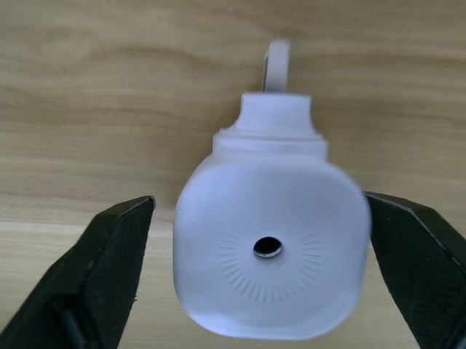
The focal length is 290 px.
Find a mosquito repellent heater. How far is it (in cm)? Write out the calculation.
Position in the image: (271, 234)
Endpoints: (185, 185), (362, 194)
Size in pixels = √((362 − 185)² + (194 − 185)²) = 177 px
Real size ≈ 4.8 cm
Depth = focal length × real size ÷ size in pixels = 290 × 4.8 ÷ 177 = 7.9 cm
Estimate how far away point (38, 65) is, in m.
0.10
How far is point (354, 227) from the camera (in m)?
0.08
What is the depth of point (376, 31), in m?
0.10
